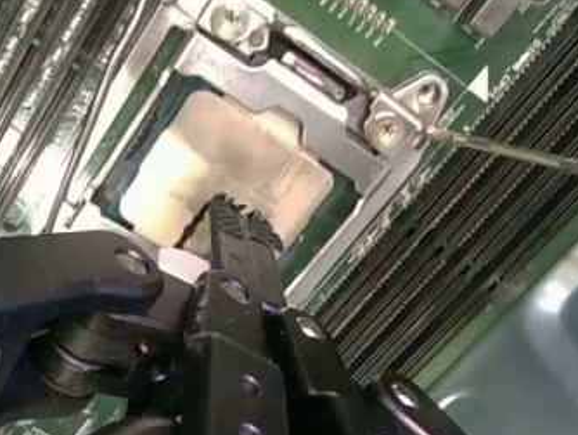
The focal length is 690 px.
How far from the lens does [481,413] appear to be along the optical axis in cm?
19.7

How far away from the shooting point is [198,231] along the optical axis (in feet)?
0.540

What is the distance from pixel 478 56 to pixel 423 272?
5.7cm

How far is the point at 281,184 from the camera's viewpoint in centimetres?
17.4

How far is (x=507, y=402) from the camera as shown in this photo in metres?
0.192

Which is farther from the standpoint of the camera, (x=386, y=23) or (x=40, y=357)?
(x=386, y=23)

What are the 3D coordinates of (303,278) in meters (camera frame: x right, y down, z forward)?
(0.004, 0.017, 0.191)

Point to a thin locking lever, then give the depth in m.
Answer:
(565,163), 0.184 m

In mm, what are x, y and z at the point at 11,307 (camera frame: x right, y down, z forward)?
(-36, 12, 85)

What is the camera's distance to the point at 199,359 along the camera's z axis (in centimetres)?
9.3

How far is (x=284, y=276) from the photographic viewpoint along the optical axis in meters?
0.190

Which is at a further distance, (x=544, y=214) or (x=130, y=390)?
(x=544, y=214)

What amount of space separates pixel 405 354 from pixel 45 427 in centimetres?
11.3

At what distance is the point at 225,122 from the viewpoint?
0.165 meters

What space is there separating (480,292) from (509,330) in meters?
0.015

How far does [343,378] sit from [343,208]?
0.075 m

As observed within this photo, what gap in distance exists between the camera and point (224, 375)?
0.294 ft

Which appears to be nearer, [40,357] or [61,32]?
[40,357]
